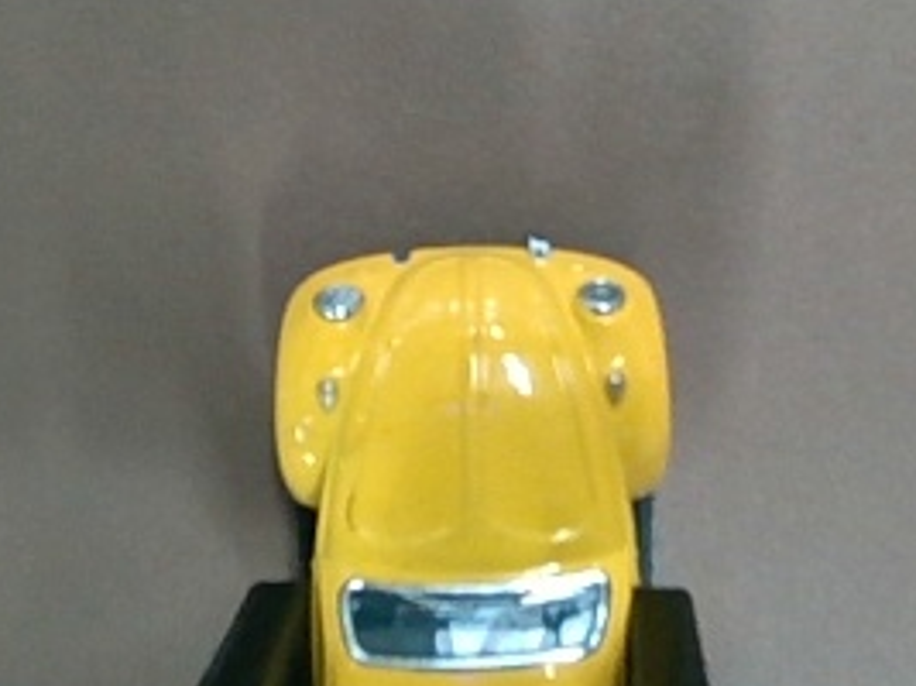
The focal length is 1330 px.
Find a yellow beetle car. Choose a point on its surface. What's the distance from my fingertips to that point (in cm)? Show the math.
Where the fingertips would meet: at (477, 663), depth ≈ 16.4 cm
Yellow beetle car: at (468, 396), depth ≈ 14.5 cm
Ahead = object depth − fingertip depth = 14.5 − 16.4 = -1.9 cm
Right of the fingertips ≈ 0.0 cm
Down from the fingertips ≈ -3.6 cm
Distance = √(ahead² + right² + down²) = √((-1.9)² + 0.0² + (-3.6)²) = 4.1 cm
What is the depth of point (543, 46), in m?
0.17
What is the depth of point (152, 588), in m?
0.18
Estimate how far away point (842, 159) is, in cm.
17.5
